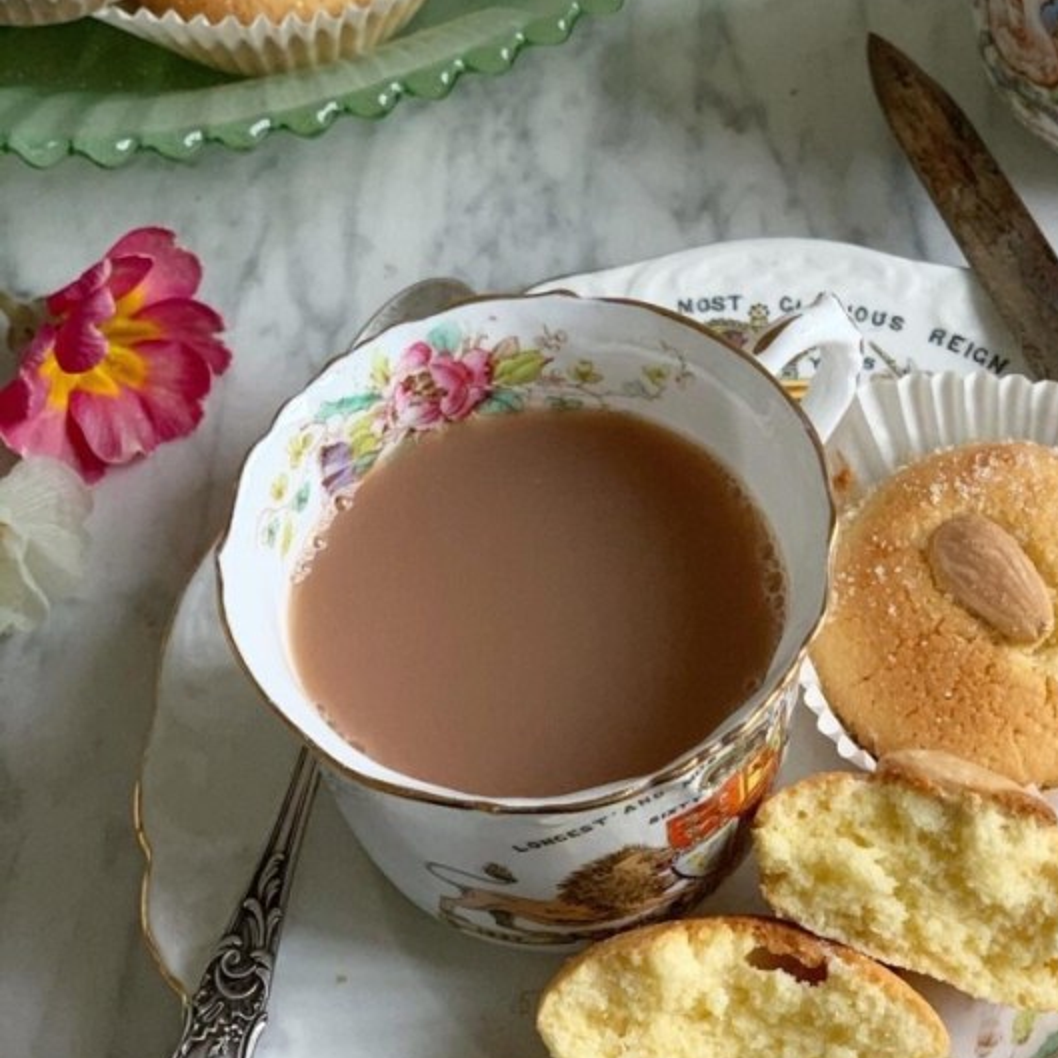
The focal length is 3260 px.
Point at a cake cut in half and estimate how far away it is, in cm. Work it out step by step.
Location: (739, 1031)
Endpoints: (537, 1019), (947, 1043)
Span in pixels = sqrt((947 - 537)^2 + (1043 - 1019)^2) = 411 px
Physical span: about 5.7 cm
Distance from the camera = focal length * physical span / span in pixels = 3260 * 5.7 / 411 = 45.2 cm
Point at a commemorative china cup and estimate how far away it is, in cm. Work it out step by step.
Location: (489, 391)
Endpoints: (483, 933), (593, 299)
Span in pixels = sqrt((593 - 483)^2 + (933 - 299)^2) = 643 px
Physical span: about 9.1 cm
Distance from the camera = focal length * physical span / span in pixels = 3260 * 9.1 / 643 = 46.1 cm
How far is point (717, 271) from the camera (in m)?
0.523
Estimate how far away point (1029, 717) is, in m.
0.474
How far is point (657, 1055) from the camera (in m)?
0.449
